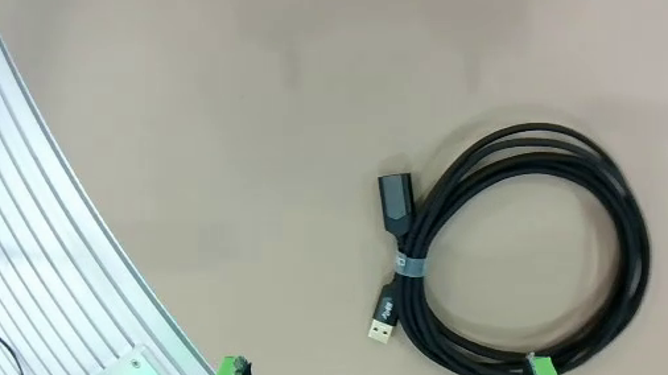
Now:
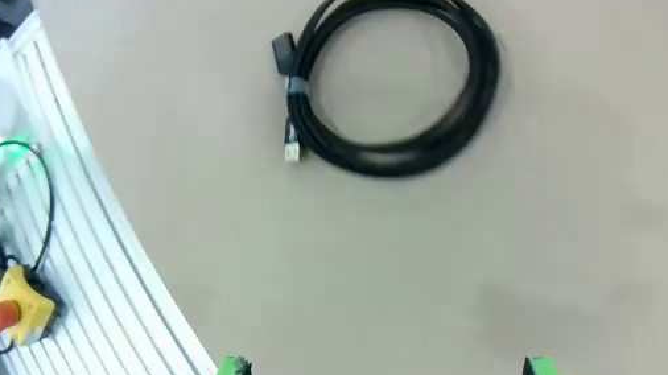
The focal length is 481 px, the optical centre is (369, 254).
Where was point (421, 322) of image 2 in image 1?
[263, 36]
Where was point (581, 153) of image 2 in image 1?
out of view
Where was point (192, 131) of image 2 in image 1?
out of view
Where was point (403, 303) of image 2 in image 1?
[242, 14]
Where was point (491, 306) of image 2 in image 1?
[349, 14]
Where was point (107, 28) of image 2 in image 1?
out of view
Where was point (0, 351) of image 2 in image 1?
out of view
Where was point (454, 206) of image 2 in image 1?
out of view
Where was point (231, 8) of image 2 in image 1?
out of view
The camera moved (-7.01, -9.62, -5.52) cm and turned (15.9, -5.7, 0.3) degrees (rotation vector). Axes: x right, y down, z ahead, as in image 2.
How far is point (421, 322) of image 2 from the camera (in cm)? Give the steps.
Match in image 1: (263, 36)
Lens distortion: too large to triangulate
Depth by eye ≈ 32.9 cm
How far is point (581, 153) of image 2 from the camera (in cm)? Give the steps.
Match in image 1: out of view, so can't triangulate
Depth by eye ≈ 31.0 cm
